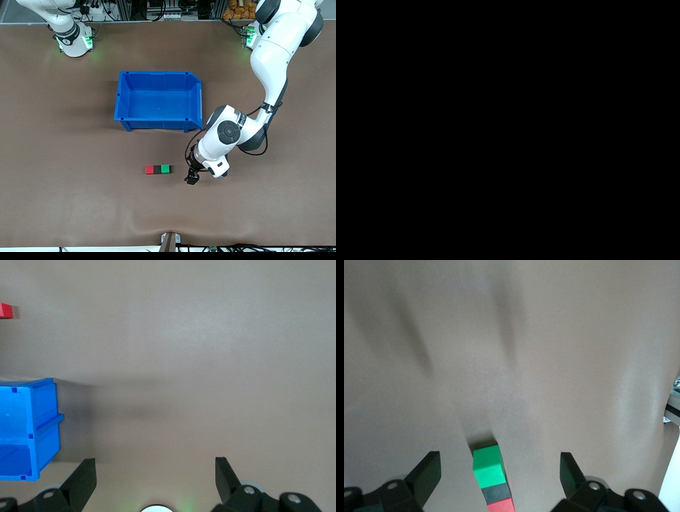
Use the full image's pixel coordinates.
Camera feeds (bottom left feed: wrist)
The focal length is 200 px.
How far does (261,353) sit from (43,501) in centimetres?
63.1

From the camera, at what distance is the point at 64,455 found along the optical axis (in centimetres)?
66.9

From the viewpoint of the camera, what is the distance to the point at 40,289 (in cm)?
57.2

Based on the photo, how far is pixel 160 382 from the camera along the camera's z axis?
2.047 feet

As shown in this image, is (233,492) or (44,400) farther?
(44,400)

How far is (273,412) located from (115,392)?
1.646 feet

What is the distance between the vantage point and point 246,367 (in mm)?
615

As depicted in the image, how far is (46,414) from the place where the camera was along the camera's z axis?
569 millimetres

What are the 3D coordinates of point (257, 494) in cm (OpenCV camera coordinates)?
(4.4, 5.4, 10.0)

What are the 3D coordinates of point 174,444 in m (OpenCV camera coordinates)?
(0.016, 0.186, 0.661)

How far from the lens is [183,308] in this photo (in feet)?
1.917

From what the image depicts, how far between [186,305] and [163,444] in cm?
43.5

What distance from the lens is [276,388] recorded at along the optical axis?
627mm

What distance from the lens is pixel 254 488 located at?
103 mm

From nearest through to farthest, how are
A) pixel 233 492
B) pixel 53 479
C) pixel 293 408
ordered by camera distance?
pixel 233 492, pixel 293 408, pixel 53 479

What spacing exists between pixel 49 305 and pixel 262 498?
68.4 centimetres

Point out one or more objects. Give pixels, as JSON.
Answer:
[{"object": "red cube", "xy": [6, 309]}]

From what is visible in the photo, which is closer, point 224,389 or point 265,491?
point 224,389
